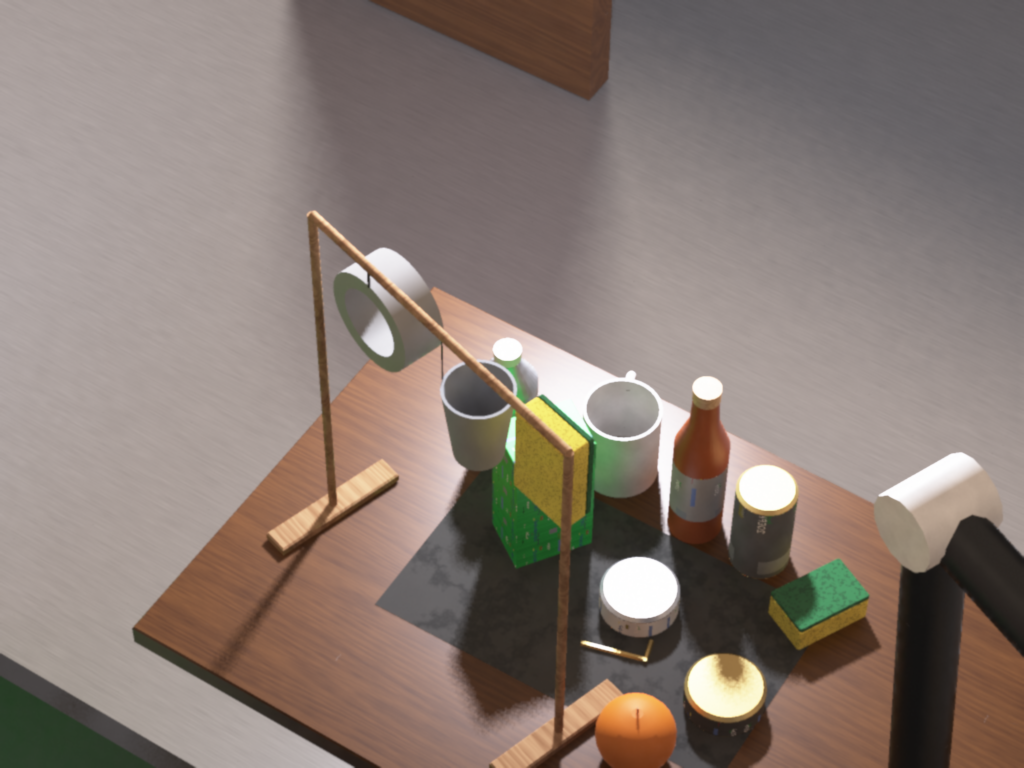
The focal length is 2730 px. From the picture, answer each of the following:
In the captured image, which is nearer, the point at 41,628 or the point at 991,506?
the point at 991,506

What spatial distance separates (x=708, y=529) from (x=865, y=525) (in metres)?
0.177

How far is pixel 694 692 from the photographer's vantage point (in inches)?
110.34

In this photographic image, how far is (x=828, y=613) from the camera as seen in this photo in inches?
112.64

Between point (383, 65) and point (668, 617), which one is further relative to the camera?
point (383, 65)

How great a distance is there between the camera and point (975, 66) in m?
4.622

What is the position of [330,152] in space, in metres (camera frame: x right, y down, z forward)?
(-0.298, -0.380, 4.483)

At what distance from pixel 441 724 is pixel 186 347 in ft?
4.982

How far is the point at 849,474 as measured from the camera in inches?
160.17

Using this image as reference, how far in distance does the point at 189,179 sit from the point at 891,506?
237.6 cm

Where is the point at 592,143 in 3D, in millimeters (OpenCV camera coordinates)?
(133, -396, 4500)

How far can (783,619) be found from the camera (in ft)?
9.439

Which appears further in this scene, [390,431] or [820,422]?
[820,422]

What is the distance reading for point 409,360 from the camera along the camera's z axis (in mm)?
2634

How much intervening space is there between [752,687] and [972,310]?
160.1cm

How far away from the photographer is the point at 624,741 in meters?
2.729

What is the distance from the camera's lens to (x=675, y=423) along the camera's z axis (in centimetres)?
307.2
